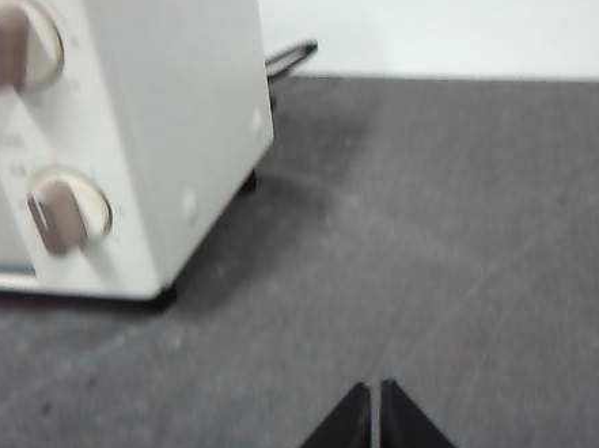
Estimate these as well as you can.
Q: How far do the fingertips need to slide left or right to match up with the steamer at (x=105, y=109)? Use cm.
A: From here, 11.3 cm to the left.
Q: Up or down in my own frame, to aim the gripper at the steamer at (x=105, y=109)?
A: The gripper should go up.
